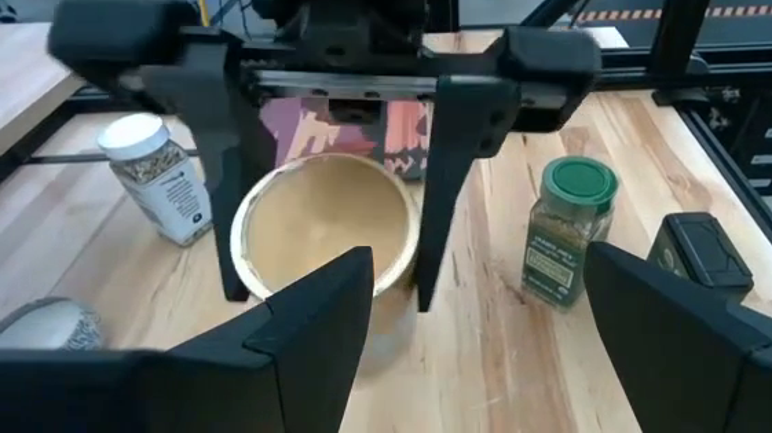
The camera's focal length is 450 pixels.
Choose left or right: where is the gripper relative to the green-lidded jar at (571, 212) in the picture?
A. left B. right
A. left

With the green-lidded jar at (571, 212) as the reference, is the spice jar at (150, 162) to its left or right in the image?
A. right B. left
B. left

